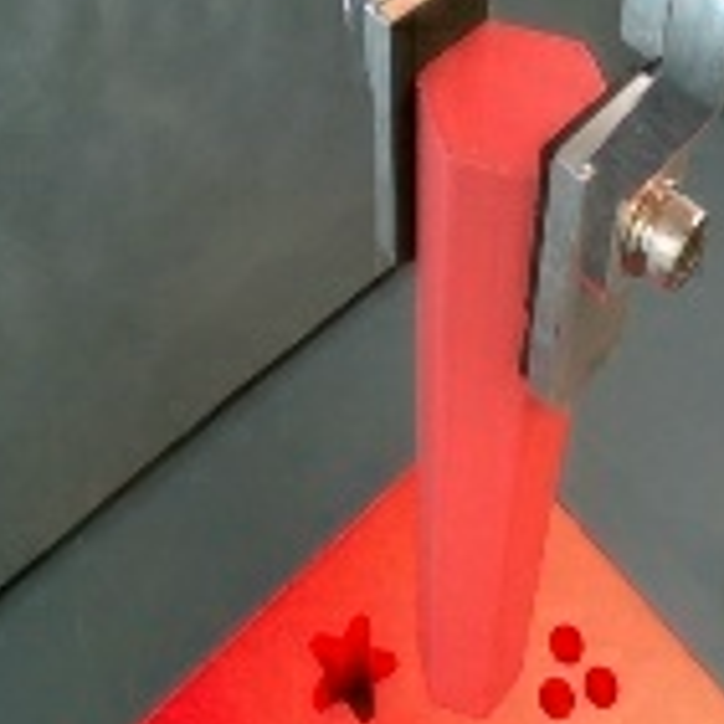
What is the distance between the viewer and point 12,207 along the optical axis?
0.410 metres

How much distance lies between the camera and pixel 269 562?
42.0 centimetres

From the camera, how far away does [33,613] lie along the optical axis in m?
0.410

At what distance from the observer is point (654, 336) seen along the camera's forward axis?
0.491 metres

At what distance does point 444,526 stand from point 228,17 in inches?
13.07

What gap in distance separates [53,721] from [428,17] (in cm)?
33.5

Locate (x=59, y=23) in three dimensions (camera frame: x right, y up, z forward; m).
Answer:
(-0.147, 0.123, 0.418)

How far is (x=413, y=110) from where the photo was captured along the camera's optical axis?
143mm

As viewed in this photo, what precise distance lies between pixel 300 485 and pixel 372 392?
0.062 m

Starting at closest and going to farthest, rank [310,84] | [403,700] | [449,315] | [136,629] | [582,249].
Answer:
[582,249]
[449,315]
[403,700]
[136,629]
[310,84]

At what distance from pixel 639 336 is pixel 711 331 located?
0.157 feet

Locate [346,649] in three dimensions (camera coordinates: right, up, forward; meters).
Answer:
(-0.006, -0.096, 0.353)

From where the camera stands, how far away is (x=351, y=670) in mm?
365

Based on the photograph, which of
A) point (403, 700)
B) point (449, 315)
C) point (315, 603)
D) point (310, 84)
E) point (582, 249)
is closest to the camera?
point (582, 249)

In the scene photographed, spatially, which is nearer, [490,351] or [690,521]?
[490,351]

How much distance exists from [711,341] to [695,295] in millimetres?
31

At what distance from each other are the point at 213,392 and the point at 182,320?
0.113ft

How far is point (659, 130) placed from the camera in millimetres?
111

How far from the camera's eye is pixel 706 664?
38.2cm

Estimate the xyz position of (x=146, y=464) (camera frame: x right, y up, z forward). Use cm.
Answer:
(-11.5, -4.2, 44.4)

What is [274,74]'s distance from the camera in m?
0.468

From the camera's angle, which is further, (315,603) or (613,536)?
(613,536)

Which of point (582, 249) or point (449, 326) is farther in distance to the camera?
point (449, 326)
